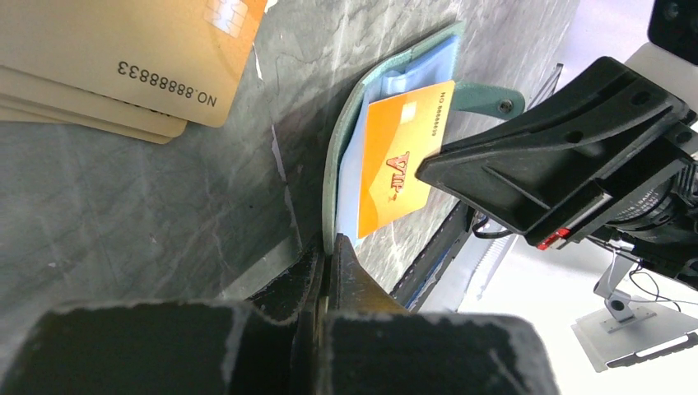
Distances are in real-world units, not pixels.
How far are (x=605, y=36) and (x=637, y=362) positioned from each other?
0.560 m

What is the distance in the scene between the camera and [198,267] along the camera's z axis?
0.117 metres

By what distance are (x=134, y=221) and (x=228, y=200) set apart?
0.097 feet

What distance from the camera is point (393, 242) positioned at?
26.7 centimetres

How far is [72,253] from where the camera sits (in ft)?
0.270

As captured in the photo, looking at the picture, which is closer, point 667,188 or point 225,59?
point 225,59

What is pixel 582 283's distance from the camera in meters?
0.910

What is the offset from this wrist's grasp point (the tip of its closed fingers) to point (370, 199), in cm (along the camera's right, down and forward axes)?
(1.8, -1.8, 3.5)

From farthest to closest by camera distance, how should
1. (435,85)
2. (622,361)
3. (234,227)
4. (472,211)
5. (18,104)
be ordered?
(622,361), (472,211), (435,85), (234,227), (18,104)

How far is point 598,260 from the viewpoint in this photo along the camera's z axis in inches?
34.51

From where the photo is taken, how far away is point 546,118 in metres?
0.195

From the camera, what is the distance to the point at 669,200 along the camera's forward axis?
210mm

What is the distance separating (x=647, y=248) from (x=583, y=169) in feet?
0.448

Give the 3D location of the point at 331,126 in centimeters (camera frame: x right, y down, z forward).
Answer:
(-0.7, -3.0, 14.5)

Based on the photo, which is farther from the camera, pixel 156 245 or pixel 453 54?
pixel 453 54

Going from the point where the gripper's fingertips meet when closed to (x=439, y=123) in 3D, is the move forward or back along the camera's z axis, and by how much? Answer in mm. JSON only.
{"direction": "forward", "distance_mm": 36}

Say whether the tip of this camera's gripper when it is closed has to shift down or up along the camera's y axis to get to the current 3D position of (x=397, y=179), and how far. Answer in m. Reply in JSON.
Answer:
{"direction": "up", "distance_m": 0.028}

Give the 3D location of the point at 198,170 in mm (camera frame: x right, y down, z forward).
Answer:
(-43, -8, 102)

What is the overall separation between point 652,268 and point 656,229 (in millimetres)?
67

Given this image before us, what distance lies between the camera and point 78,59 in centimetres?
6.6

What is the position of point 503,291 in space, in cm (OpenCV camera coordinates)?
(41.7, 24.7, 94.9)

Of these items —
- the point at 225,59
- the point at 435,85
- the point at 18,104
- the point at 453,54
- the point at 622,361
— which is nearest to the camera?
the point at 18,104

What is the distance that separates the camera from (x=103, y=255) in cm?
8.9

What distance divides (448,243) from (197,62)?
0.384 m

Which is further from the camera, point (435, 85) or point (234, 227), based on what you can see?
point (435, 85)

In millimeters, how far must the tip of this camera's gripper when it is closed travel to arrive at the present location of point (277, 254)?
25

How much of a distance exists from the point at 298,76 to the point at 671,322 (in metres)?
0.884
